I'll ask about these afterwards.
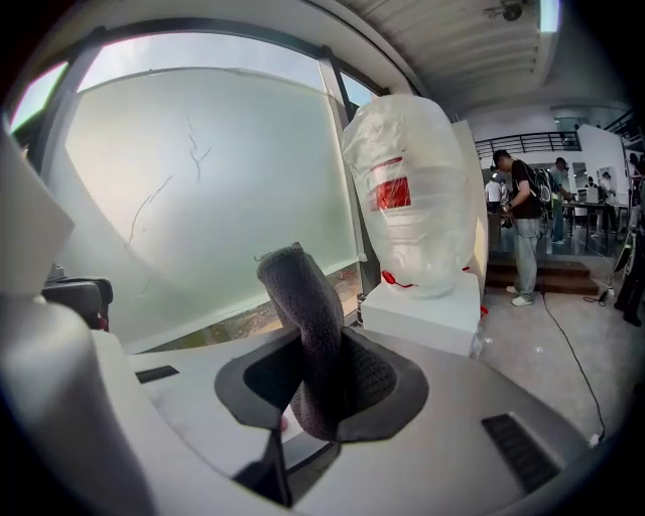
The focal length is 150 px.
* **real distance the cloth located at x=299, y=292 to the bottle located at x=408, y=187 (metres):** 0.291
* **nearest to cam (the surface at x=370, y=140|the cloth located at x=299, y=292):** cloth located at x=299, y=292
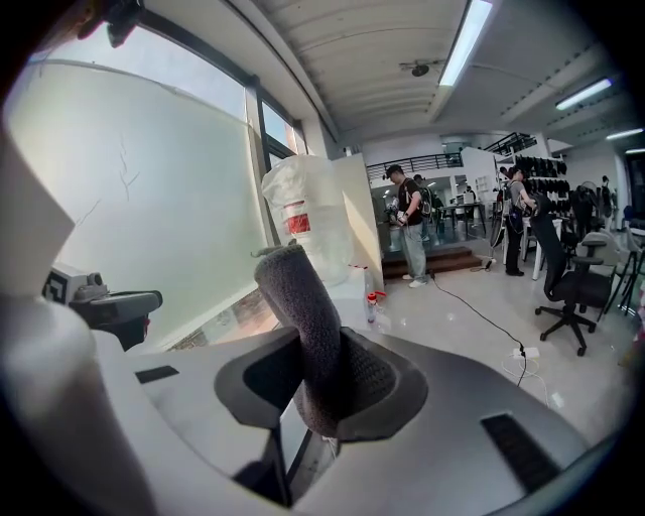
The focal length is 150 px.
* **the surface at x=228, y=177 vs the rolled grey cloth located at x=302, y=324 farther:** surface at x=228, y=177
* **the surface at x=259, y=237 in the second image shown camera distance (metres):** 1.036
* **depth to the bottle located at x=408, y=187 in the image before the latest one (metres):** 0.261
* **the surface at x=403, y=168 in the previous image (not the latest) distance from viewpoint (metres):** 0.256
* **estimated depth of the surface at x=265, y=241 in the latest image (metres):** 1.088
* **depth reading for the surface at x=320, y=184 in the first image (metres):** 0.822
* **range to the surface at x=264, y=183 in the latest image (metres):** 0.525
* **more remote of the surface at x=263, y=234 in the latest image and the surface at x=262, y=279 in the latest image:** surface at x=263, y=234 in the latest image
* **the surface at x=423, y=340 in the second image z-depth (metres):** 1.084
